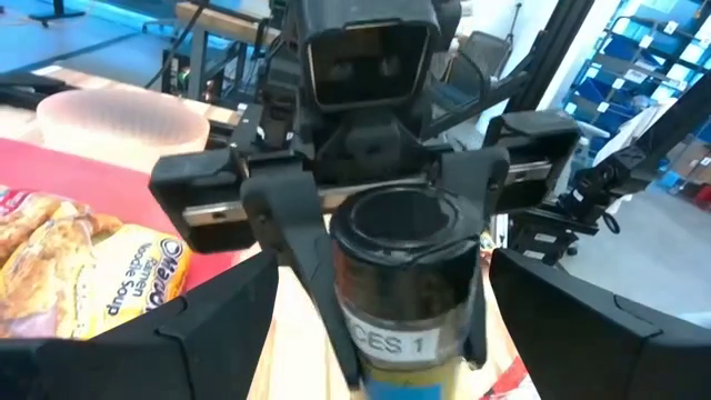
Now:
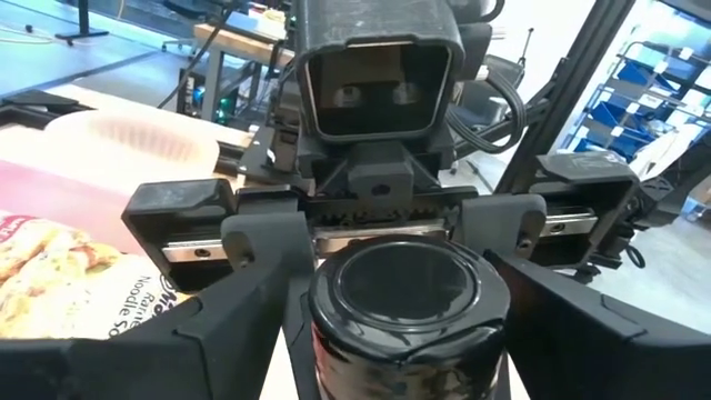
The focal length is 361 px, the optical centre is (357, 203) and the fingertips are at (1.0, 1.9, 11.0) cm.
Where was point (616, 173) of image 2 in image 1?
[564, 126]
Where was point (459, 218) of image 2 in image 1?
[439, 171]
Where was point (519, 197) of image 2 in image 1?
[487, 150]
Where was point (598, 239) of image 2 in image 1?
[552, 184]
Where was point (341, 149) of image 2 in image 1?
[337, 117]
